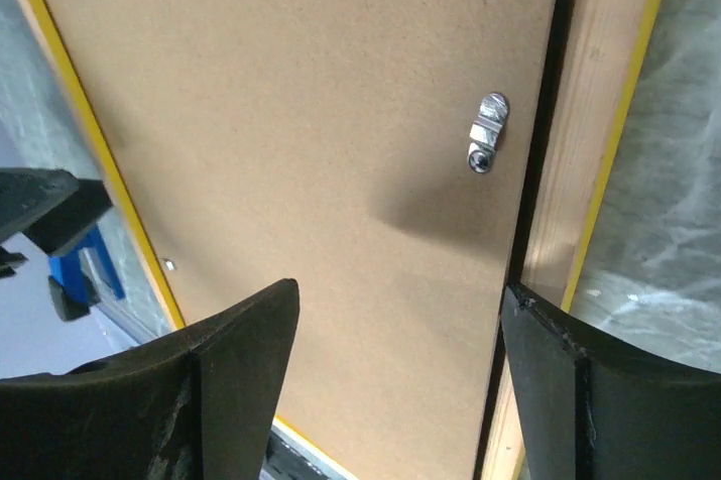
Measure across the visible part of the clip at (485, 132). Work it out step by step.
Physical span: about 2.6 cm
Edges: (473, 170), (499, 93)
Span in pixels = sqrt((499 - 473)^2 + (170 - 93)^2) = 81 px
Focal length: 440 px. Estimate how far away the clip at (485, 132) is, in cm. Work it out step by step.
Distance = focal length * physical span / span in pixels = 440 * 2.6 / 81 = 14.1 cm
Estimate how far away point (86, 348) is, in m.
0.69
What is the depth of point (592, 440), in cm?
7.4
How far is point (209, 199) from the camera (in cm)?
26.7
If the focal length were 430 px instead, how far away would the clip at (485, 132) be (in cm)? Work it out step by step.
Distance = focal length * physical span / span in pixels = 430 * 2.6 / 81 = 13.8 cm
